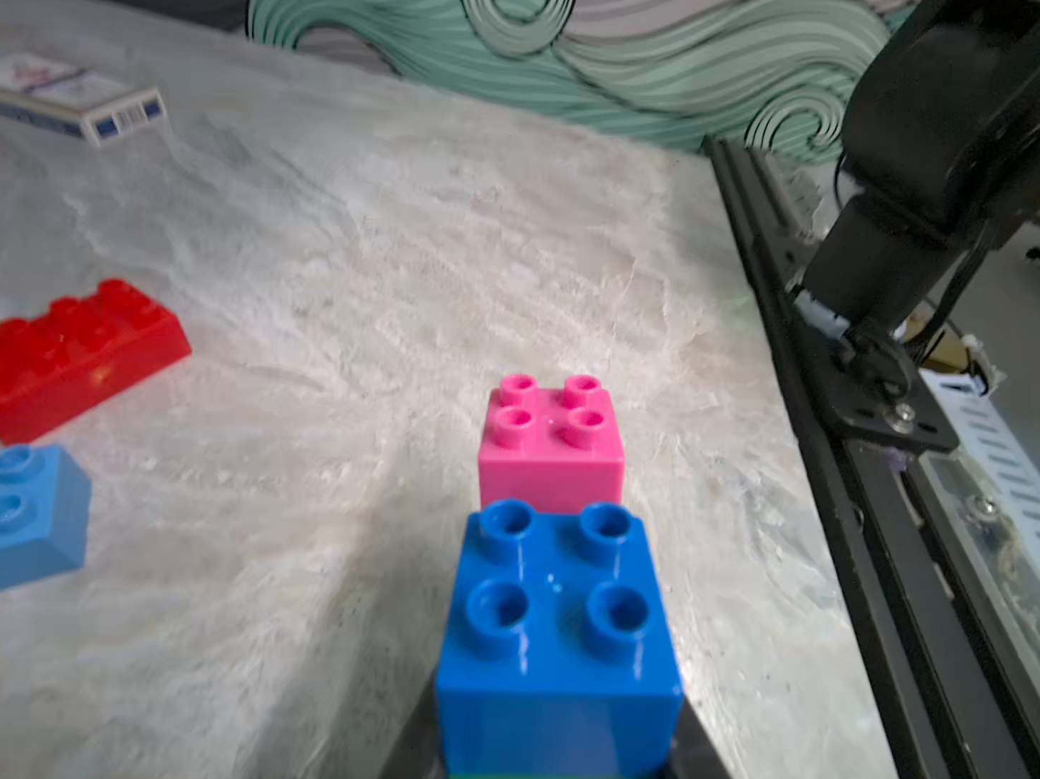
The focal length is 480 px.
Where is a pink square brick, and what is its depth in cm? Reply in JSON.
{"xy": [548, 441], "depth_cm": 9.9}
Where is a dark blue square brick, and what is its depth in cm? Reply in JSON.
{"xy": [556, 640], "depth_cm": 6.5}
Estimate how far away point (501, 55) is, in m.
0.504
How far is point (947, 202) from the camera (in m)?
0.213
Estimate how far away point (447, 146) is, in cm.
37.6
